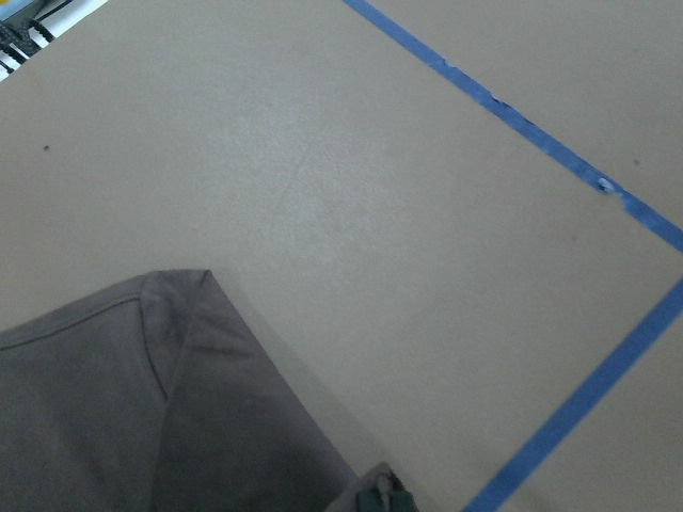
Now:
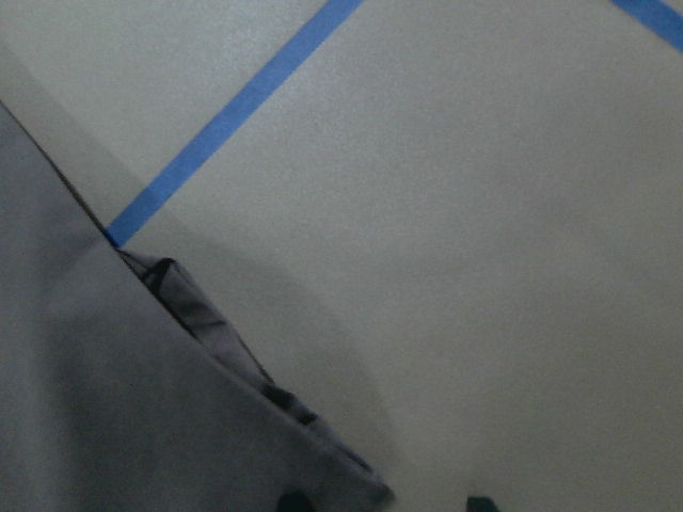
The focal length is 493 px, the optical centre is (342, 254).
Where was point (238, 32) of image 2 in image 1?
[532, 366]
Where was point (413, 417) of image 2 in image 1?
out of view
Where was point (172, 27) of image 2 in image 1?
[471, 353]
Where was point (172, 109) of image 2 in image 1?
[480, 429]
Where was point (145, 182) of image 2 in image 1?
[463, 497]
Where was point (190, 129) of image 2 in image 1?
[499, 450]
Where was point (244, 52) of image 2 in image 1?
[541, 385]
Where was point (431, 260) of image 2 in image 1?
out of view
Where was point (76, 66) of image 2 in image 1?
[385, 378]
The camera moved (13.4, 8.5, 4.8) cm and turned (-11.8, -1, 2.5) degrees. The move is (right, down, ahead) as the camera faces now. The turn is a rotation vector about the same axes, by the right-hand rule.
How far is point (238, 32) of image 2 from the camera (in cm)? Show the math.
In image 1: (532, 366)
Lens distortion: small
Corrected for the turn = (532, 366) rotated by (11.8, 1, -2.5) degrees = (540, 255)
Shift in x = 540 − 238 = 302 px
Pixels from centre = 540 − 342 = 198 px
Depth = (focal length × move right − pixels from centre × move ahead) ÷ shift = (493 × 13.4 − 198 × 4.8) ÷ 302 = (6606.2 − 950.4) ÷ 302 = 5655.8 ÷ 302 = 18.7 cm
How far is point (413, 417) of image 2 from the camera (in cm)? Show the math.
In image 1: out of view, so can't triangulate
Estimated depth ≈ 15.5 cm
